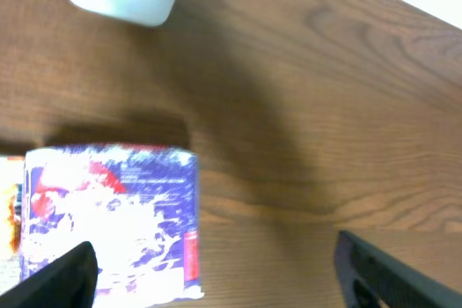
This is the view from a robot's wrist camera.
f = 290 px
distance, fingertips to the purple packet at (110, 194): 12.3 centimetres
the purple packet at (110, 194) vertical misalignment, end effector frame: down by 3.4 centimetres
